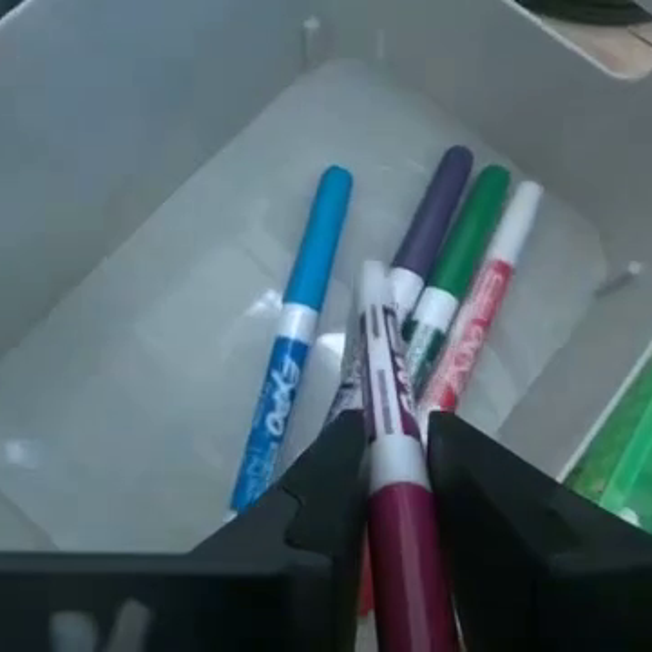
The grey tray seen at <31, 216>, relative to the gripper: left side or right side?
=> Left.
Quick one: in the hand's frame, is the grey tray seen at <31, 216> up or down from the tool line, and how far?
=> 0.032 metres up.
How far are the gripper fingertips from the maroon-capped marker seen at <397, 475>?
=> About 0.019 metres.
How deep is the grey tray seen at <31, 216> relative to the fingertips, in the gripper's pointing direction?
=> About 0.046 metres.
